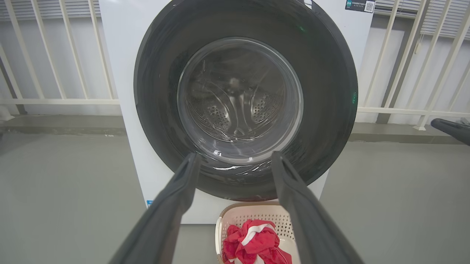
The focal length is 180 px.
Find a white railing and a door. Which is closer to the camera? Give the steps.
White railing: pixel (54, 101), depth ≈ 135.1 cm
Door: pixel (330, 91), depth ≈ 36.9 cm
Depths: 36.9 < 135.1
Closer to the camera: door
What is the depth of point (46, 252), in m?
0.566
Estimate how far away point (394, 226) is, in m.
0.701
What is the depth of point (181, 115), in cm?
48.3
